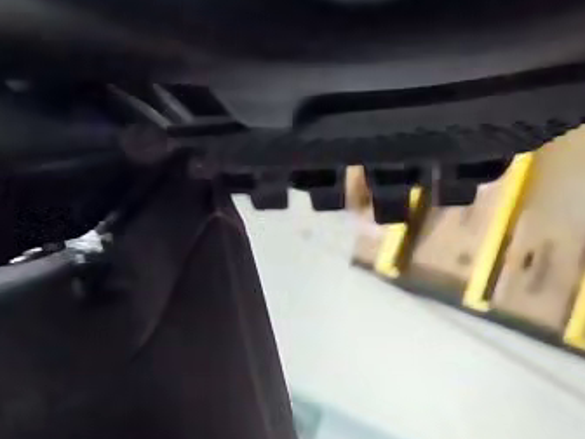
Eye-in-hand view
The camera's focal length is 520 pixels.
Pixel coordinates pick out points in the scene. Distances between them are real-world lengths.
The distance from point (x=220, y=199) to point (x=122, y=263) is 1.8 cm.
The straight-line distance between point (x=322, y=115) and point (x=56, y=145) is 3.1 cm.
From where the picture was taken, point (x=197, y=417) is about 6.8 cm away.
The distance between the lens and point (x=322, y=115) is 6.1 cm.
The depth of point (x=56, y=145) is 6.3 cm.
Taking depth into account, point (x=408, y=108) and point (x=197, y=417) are 4.7 cm apart.
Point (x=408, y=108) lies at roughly 6.1 cm from the camera.
